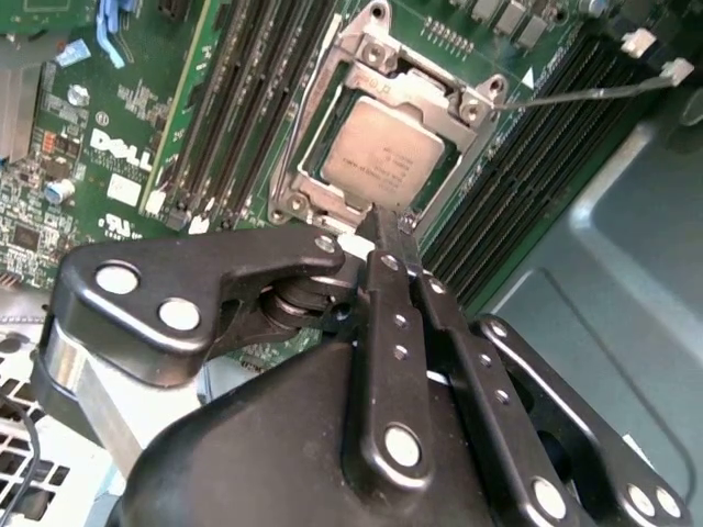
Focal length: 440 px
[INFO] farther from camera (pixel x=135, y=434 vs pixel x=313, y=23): pixel x=313, y=23
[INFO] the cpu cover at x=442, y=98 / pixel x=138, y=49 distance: 11.9 cm
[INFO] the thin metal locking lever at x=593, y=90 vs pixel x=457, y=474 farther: the thin metal locking lever at x=593, y=90
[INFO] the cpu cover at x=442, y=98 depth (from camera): 17.1 cm
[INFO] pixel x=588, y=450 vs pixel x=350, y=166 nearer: pixel x=588, y=450
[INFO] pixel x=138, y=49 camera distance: 16.6 cm
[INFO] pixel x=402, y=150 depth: 18.1 cm
